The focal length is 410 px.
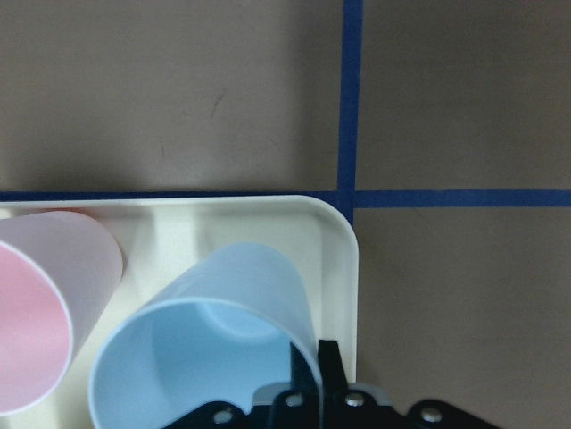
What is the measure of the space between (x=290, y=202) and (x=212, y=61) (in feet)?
0.273

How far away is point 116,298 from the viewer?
240 millimetres

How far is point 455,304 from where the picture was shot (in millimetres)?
248

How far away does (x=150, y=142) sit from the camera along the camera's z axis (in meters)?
0.221

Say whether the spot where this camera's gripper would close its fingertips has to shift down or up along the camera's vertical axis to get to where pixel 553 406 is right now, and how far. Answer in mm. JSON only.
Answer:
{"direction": "down", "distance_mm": 65}

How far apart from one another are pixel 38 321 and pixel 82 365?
5.4 cm

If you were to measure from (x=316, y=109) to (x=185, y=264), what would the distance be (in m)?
0.113

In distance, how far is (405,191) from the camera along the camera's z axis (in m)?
0.231

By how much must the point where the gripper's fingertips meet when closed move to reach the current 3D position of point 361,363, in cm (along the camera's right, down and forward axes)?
(3.3, 3.3, 9.6)

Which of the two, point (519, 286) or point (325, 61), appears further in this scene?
point (519, 286)

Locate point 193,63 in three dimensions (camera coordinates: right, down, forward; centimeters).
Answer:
(-4.9, -7.8, 21.2)

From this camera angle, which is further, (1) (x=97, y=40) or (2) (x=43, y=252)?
(1) (x=97, y=40)

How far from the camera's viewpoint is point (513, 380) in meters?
0.261

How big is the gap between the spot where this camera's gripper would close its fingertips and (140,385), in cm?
7.2

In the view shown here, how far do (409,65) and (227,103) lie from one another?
0.097 meters

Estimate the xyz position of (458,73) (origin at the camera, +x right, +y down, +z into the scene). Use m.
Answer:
(0.089, -0.075, 0.217)

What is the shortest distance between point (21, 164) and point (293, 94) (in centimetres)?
15.0

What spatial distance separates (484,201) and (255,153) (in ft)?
0.432

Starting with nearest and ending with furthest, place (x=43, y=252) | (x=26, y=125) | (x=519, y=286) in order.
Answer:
(x=43, y=252), (x=26, y=125), (x=519, y=286)

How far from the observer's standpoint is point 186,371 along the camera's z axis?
18.6cm

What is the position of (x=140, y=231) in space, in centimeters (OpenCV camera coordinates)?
(-8.2, 0.8, 23.0)

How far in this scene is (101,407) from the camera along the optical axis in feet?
0.478

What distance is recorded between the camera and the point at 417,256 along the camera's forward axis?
24.0 cm

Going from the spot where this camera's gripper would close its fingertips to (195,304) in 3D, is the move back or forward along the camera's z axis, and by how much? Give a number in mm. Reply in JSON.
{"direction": "forward", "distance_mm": 43}

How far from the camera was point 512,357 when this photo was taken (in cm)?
25.7

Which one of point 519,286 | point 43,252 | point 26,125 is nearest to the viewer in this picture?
point 43,252
